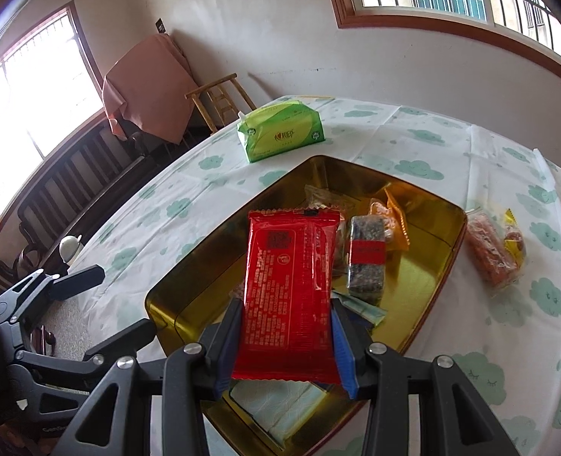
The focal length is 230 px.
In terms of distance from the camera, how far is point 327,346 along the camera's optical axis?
0.099 m

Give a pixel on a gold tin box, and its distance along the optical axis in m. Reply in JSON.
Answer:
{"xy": [433, 283], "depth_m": 0.167}

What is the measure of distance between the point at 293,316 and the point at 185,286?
0.134m

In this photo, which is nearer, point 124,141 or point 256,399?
point 256,399

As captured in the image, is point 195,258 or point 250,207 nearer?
point 195,258

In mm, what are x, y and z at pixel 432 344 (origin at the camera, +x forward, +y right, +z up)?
(134, 116, -87)

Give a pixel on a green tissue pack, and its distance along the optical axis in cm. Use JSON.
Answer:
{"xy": [281, 134], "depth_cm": 35.1}

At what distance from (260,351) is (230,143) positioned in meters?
0.450

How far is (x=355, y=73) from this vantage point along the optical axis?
990mm

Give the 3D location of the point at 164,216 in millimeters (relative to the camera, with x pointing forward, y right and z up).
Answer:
(346, -188, 21)

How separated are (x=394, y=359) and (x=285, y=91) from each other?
163.0 centimetres

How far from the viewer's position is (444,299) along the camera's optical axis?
153 mm

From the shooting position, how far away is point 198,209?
1.074ft

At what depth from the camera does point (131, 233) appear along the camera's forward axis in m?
0.346

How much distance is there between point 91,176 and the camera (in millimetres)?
1837

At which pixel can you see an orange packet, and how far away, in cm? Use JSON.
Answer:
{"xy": [397, 222], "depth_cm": 17.8}

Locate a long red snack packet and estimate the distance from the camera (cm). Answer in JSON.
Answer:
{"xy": [289, 283], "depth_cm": 12.0}

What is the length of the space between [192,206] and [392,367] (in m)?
0.333

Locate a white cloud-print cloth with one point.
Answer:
(516, 170)

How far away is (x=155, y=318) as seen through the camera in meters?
0.164

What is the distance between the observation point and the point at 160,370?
66 mm

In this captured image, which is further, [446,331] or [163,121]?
[163,121]
